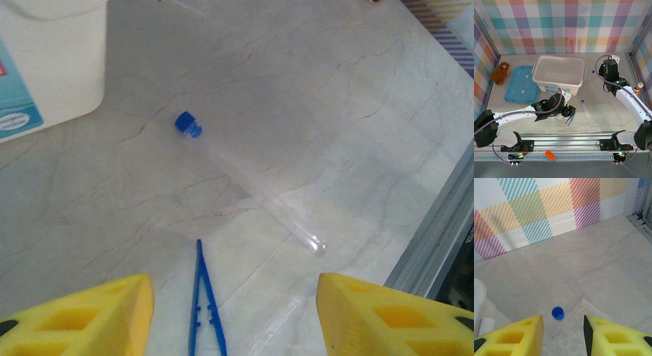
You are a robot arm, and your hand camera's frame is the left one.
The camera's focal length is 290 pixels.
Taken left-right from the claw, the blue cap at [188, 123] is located 0.04 m to the left.
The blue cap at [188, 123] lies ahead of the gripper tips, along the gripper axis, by 0.16 m.
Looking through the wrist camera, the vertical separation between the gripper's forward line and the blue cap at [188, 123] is 0.01 m up.
